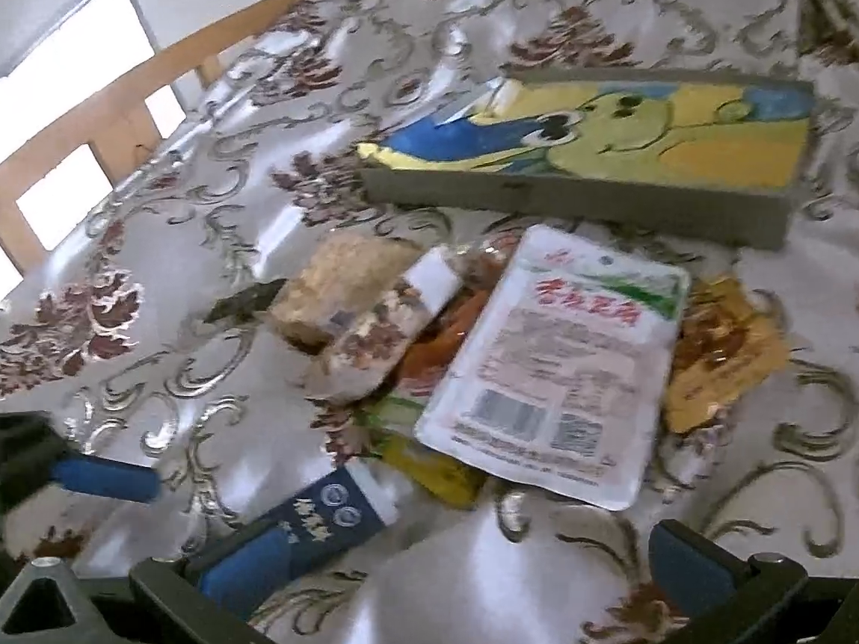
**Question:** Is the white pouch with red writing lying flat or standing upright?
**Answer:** It is lying flat on top of other packets.

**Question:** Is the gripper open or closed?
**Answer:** It's open.

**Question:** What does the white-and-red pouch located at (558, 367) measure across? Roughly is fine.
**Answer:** 10 centimeters

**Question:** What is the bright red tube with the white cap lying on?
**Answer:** The tube is dark blue, not bright red, and it is lying on a patterned bedspread.

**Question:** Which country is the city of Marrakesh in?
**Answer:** Morocco

